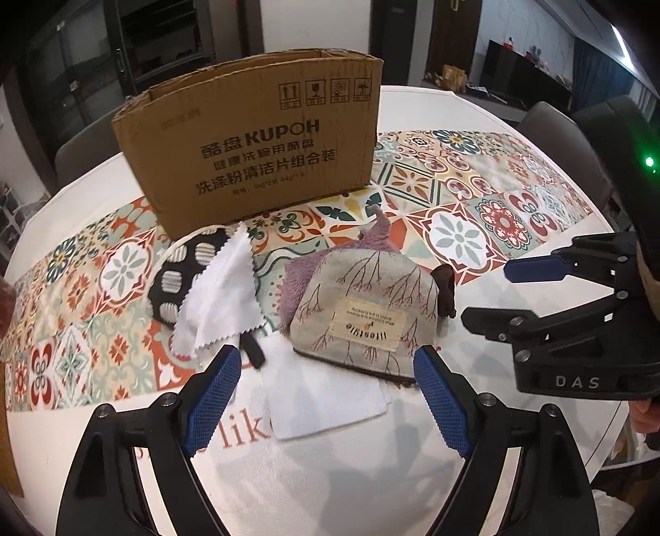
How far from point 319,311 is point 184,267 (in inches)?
4.31

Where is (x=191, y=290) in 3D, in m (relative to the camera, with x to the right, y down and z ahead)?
(-0.104, 0.016, 0.171)

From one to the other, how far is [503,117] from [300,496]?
138.83 inches

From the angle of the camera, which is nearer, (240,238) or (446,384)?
(446,384)

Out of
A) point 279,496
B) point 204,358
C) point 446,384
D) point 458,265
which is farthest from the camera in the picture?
point 458,265

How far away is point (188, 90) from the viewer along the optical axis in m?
0.130

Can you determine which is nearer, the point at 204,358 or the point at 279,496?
the point at 279,496

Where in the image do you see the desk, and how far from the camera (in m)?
(371, 487), 0.123 m

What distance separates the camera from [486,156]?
0.366 m

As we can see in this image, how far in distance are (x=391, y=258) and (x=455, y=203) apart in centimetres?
18.3

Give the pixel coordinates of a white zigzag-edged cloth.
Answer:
(225, 297)

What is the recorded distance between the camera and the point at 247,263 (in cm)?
19.0

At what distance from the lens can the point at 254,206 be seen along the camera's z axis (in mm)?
247

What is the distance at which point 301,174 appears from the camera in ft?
0.773

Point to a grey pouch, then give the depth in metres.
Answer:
(363, 318), 0.163 metres

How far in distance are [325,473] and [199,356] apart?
0.130 m

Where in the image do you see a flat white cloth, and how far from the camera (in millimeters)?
(326, 401), 160 millimeters

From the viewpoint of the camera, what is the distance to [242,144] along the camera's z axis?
186mm

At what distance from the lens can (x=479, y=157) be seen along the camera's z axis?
14.22 inches

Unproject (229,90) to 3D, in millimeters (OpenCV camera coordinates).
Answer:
(-74, -133, 144)

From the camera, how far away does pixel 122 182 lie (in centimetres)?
33.3

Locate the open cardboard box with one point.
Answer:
[256,144]
